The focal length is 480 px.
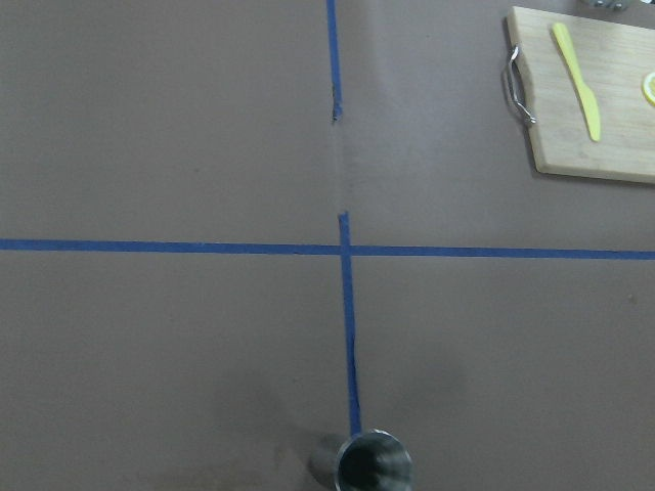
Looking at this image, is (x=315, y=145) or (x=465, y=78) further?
(x=465, y=78)

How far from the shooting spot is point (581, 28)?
0.619m

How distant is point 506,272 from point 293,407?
0.254 metres

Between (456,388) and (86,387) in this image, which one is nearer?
(86,387)

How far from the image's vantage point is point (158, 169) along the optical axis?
1.486 feet

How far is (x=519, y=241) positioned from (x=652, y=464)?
243 millimetres

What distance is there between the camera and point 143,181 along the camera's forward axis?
1.462 feet

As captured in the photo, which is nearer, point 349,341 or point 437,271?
point 349,341

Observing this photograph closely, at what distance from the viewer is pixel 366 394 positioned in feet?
1.367

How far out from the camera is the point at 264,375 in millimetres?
405

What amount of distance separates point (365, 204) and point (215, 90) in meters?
0.197

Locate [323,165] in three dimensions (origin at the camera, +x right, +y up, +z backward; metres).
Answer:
(-0.004, 0.086, -0.490)

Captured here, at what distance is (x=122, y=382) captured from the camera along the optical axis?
0.383m

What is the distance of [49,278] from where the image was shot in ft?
1.310

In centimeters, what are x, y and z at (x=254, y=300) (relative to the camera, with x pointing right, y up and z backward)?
(-6.6, -4.7, -42.7)

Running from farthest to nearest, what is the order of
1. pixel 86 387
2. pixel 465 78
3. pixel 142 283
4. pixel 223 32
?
pixel 465 78, pixel 223 32, pixel 142 283, pixel 86 387

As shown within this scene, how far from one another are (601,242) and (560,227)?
1.99 inches

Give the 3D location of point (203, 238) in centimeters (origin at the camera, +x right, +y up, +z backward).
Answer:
(-11.5, 0.9, -43.7)

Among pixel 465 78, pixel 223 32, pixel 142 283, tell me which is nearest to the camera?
pixel 142 283

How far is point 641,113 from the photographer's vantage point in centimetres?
58.5

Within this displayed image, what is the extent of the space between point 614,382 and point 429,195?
0.851 feet

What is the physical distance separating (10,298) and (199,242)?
15.6 cm

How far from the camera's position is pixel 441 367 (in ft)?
1.439
